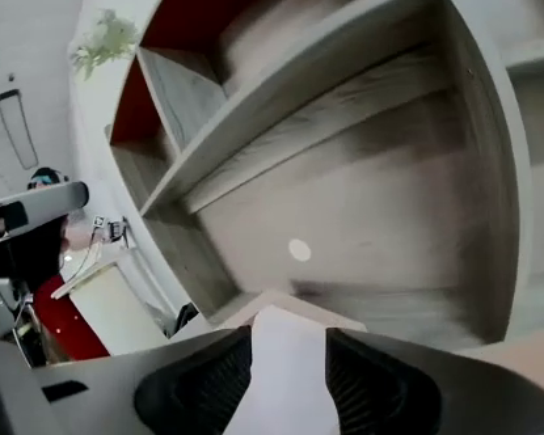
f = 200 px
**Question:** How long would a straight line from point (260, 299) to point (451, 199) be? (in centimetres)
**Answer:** I get 36.8 cm.

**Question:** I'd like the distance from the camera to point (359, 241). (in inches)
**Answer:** It's 11.7 in away.

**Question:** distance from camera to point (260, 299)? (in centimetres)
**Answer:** Depth: 38.3 cm.

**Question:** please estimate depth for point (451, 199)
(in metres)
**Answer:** I'd estimate 0.194 m.

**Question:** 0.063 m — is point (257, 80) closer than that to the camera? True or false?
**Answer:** False.

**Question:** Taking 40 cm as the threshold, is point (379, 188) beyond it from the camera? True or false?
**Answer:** False.

